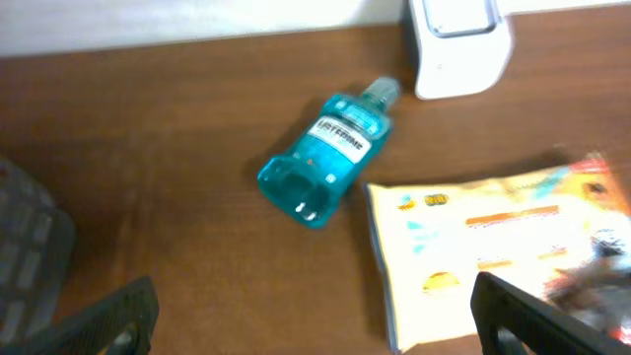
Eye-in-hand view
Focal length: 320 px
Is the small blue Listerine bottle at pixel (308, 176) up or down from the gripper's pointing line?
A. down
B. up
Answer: A
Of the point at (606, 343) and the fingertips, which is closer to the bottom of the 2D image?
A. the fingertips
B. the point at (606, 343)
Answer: B
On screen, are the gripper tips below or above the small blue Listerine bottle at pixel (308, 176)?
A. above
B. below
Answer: B
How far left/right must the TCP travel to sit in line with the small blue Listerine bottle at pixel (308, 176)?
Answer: Left 0.7 centimeters.
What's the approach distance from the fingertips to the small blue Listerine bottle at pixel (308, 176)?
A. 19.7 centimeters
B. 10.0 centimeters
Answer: A
